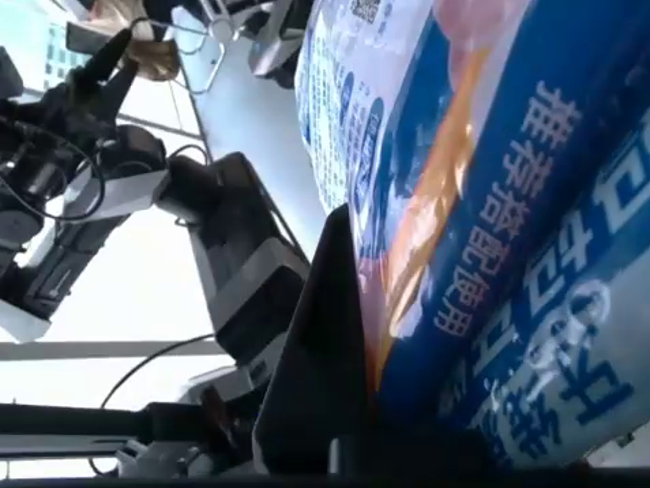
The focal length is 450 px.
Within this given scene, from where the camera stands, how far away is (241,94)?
2588mm

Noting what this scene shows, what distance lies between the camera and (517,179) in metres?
0.052

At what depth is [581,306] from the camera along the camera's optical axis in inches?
1.81

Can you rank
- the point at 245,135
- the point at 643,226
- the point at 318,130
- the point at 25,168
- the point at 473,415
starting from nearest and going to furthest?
the point at 643,226, the point at 473,415, the point at 318,130, the point at 25,168, the point at 245,135

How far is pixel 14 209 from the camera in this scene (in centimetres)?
56.5

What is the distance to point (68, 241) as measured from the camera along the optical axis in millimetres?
629

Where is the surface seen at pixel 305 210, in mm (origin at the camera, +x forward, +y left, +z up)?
(1911, 78, 143)

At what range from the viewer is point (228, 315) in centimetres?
56.4

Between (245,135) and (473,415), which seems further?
(245,135)

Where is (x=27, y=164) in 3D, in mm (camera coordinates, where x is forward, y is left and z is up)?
(548, 355, 96)

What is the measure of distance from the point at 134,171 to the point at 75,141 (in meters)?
0.074

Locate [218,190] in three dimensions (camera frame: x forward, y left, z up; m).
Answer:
(0.665, 0.155, 0.079)

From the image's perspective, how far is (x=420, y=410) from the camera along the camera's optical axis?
7.2 centimetres

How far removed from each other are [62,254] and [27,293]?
0.241 feet

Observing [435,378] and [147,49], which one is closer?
[435,378]

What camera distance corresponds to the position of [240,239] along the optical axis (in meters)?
0.609

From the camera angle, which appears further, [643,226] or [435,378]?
[435,378]

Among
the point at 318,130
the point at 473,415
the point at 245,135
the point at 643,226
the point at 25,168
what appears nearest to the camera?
the point at 643,226

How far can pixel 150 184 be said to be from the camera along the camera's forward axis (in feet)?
1.997

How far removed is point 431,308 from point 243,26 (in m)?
2.193

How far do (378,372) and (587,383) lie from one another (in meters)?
0.034

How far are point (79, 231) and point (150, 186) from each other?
0.120 meters
